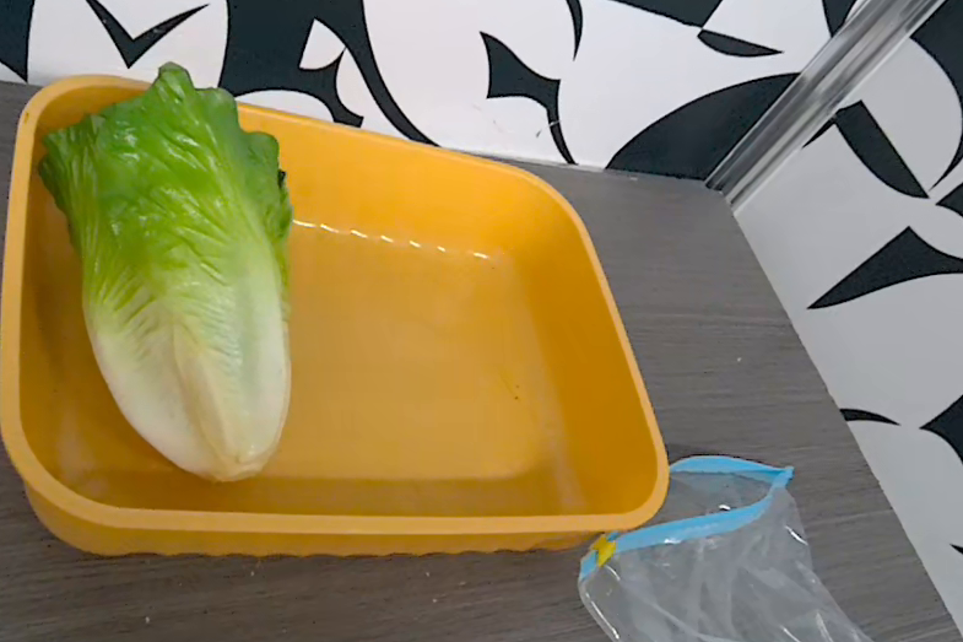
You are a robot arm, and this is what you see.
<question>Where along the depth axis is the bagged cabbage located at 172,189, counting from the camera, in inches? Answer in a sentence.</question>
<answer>In camera coordinates, the bagged cabbage located at 172,189 has a depth of 14.3 inches.</answer>
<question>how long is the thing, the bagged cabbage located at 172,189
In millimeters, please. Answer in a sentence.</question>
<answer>Physically, the bagged cabbage located at 172,189 is about 168 millimeters in length.</answer>
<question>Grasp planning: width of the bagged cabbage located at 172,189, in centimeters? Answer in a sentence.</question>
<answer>A grasp on the bagged cabbage located at 172,189 requires a jaw opening of about 9.5 centimeters.</answer>
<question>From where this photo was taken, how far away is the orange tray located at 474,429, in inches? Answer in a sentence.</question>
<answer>From the lens, the orange tray located at 474,429 is about 20.1 inches away.</answer>
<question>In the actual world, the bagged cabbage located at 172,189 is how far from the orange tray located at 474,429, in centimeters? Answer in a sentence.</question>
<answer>The vector from the bagged cabbage located at 172,189 to the orange tray located at 474,429 has a length of 23.4 centimeters.</answer>
